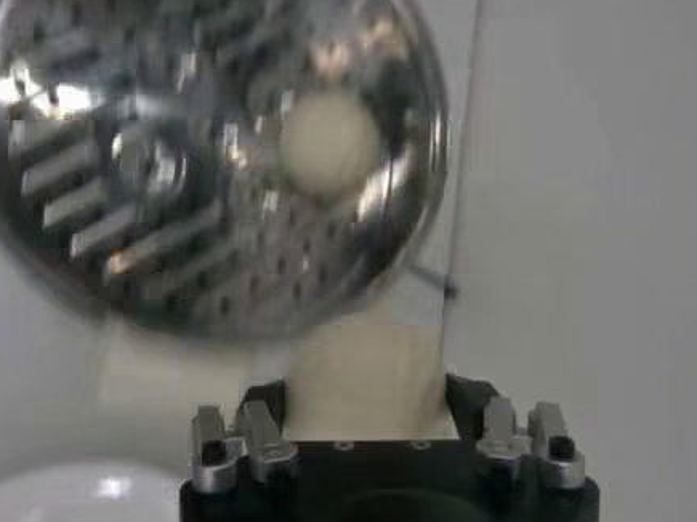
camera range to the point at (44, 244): 312 mm.
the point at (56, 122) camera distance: 325 mm.
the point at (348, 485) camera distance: 146 mm.
